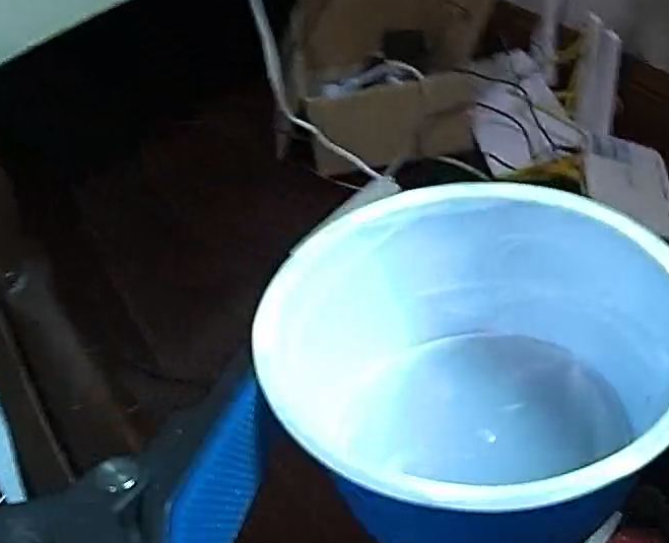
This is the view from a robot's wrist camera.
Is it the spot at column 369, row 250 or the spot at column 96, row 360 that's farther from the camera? spot at column 96, row 360
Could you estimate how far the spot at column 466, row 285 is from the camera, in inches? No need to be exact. 6
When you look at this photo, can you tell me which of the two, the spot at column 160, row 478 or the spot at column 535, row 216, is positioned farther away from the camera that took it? spot at column 535, row 216
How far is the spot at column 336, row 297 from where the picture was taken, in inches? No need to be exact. 5
